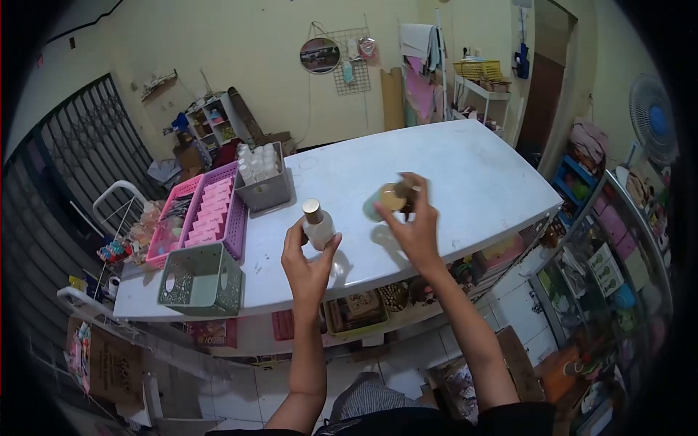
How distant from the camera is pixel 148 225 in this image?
41.0 centimetres

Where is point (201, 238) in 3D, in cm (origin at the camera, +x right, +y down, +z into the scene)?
(-25.0, 4.5, 33.5)

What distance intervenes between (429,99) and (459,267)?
1302mm

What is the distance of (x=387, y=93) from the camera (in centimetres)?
196.9

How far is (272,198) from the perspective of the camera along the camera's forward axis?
42.8 centimetres

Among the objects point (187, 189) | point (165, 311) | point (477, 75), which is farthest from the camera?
point (477, 75)

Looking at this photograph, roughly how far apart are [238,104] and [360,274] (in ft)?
7.35

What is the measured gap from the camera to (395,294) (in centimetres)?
58.5

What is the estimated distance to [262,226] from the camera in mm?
427

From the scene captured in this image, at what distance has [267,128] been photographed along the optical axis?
2.20m

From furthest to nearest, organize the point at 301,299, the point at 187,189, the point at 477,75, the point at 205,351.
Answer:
the point at 477,75, the point at 205,351, the point at 187,189, the point at 301,299

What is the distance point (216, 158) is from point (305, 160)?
2.04 meters

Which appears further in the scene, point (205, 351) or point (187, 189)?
point (205, 351)

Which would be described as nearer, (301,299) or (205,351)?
(301,299)

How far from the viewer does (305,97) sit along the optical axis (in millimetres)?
1970

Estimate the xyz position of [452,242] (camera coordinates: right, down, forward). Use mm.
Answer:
(176, 47, 332)

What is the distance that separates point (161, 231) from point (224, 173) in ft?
0.70

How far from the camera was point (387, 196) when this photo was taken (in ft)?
0.94

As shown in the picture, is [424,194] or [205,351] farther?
[205,351]

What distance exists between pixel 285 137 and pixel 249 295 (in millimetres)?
2056

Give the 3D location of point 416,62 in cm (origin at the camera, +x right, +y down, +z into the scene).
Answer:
(51.2, -107.0, 126.5)

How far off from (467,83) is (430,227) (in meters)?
1.20

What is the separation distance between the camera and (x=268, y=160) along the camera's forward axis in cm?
42.5
